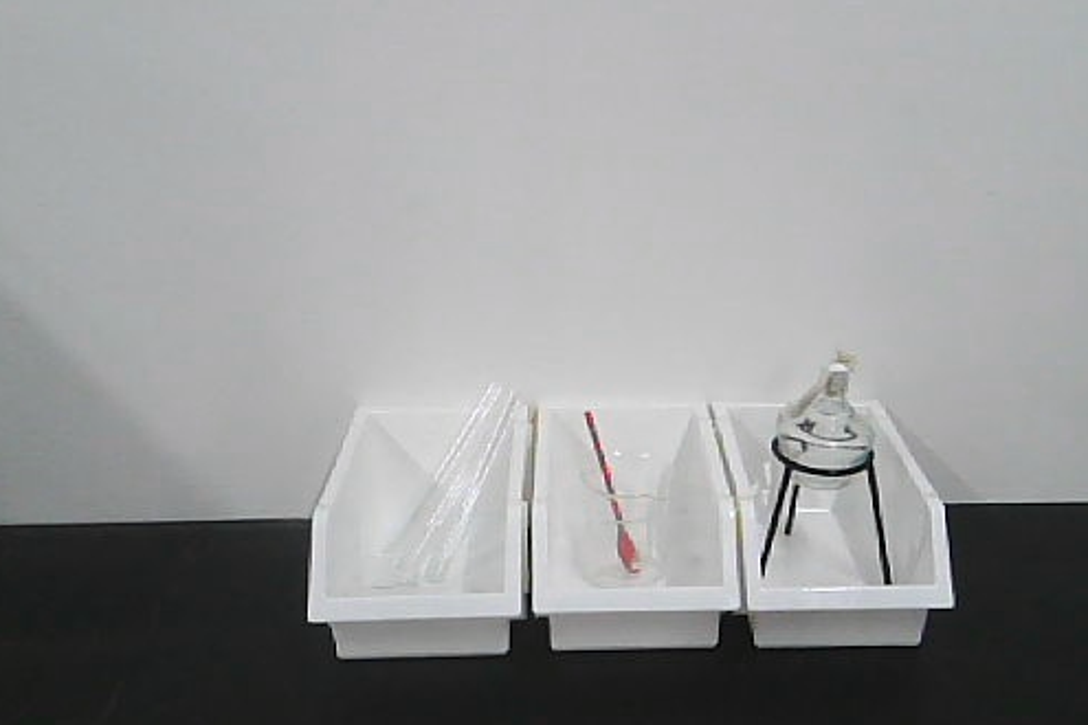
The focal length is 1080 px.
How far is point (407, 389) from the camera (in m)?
0.97
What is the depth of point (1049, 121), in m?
0.90
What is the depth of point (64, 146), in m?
0.87
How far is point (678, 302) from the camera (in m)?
0.95
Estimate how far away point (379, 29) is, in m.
0.85
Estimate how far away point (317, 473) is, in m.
0.99
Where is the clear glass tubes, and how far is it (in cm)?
(458, 486), 97.2 cm
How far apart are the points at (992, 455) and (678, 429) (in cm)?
30.6
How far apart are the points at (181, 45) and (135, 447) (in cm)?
36.4
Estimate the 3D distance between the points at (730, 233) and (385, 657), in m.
0.45
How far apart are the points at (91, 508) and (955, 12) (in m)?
0.88
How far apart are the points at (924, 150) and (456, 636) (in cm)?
55.0
